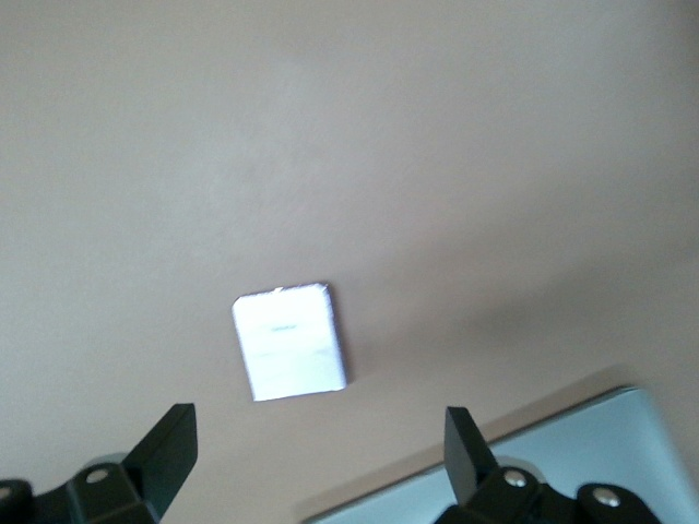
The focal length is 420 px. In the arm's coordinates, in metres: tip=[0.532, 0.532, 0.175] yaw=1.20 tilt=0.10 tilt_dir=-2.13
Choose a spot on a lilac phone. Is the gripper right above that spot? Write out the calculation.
Lilac phone: pixel (289, 342)
Spot straight below the gripper: (357, 317)
Gap right in the image ≈ -0.053 m
Gap up in the image ≈ -0.018 m
Image right, in the arm's axes = (cos(yaw), sin(yaw)) = (cos(1.20), sin(1.20)) = (0.362, 0.932)
Image up, in the arm's axes = (-sin(yaw), cos(yaw)) = (-0.932, 0.362)
Move = gap right · image right + gap up · image up = -0.053 · (0.362, 0.932) + (-0.018) · (-0.932, 0.362) = (-0.002, -0.056) m
Target = tip + move = (0.532, 0.532) + (-0.002, -0.056) = (0.530, 0.476) m
Length of the move = √((-0.002)² + (-0.056)²) = 0.056 m
Lined up (within 0.02 m)? 0.056 ≥ 0.02, so no
